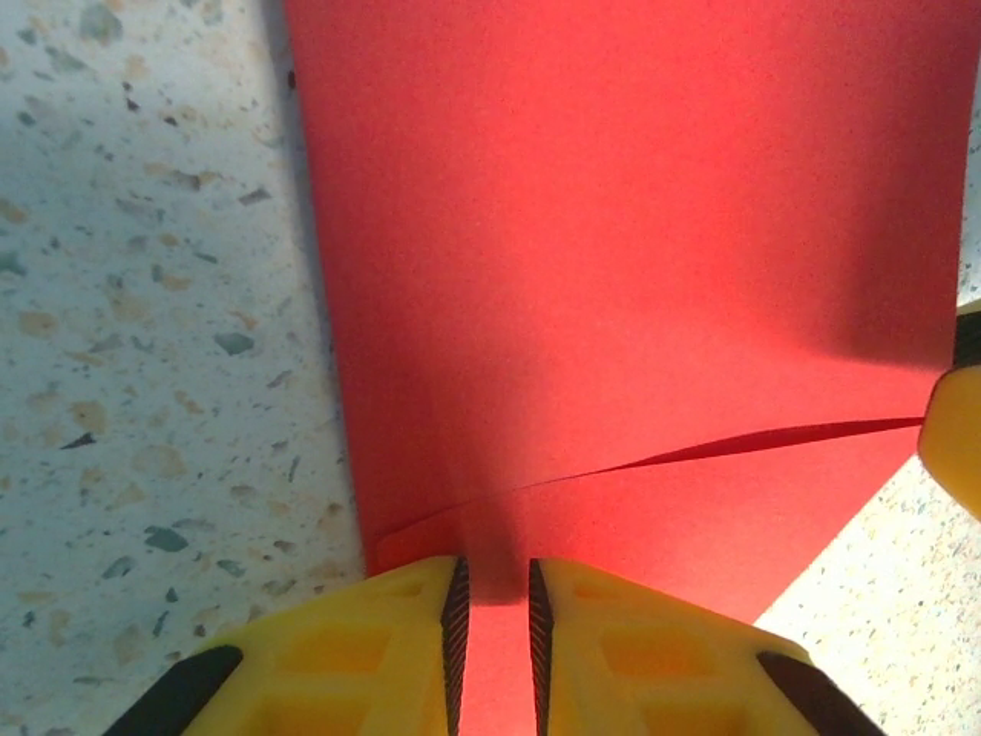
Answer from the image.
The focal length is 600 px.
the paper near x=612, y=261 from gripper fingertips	5 cm
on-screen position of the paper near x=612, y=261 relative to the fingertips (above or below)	above
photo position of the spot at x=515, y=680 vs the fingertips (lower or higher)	lower
